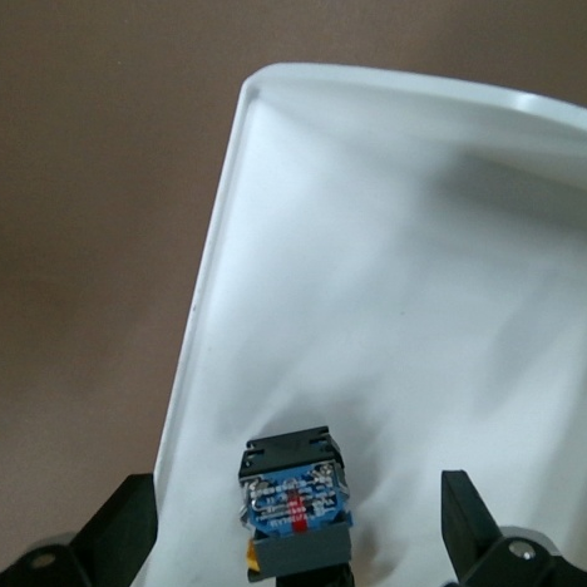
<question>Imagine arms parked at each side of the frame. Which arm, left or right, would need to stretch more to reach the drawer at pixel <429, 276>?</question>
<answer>left</answer>
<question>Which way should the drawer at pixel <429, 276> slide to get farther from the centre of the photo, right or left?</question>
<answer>right</answer>
